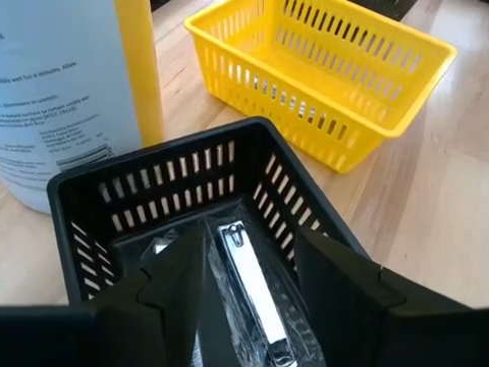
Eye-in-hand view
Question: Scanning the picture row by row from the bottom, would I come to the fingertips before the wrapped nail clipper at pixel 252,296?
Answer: No

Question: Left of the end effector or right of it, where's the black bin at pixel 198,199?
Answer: Left

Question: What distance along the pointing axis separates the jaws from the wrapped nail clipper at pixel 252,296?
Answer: 3.9cm

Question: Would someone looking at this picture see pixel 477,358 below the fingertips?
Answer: Yes

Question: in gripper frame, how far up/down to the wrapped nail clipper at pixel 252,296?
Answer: 5.2cm down

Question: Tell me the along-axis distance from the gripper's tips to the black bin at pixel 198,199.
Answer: 8.7cm

